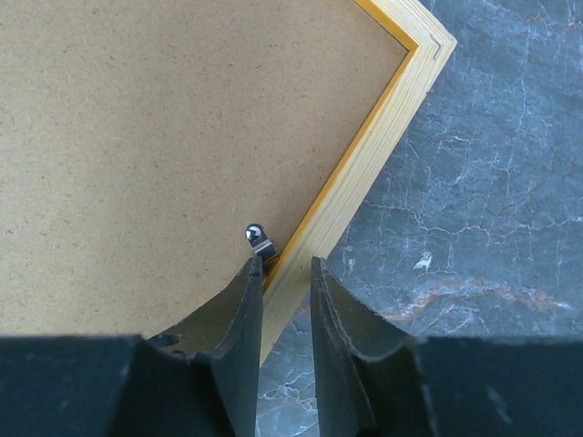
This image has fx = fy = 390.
How much farther the spot at pixel 568,171 is than the spot at pixel 171,127 from the camera: seven centimetres.
In camera coordinates, the spot at pixel 38,331 has a depth of fourteen centimetres.
The camera is separated from the spot at pixel 178,267 by fifteen centimetres.
The distance of the spot at pixel 178,267 from the spot at pixel 475,157 is about fifteen centimetres.
The photo places the spot at pixel 349,236 at a depth of eighteen centimetres.
The distance separating the spot at pixel 349,236 and the spot at pixel 38,331 is roughly thirteen centimetres.
The z-distance from the camera to the spot at pixel 543,25 is twenty centimetres.
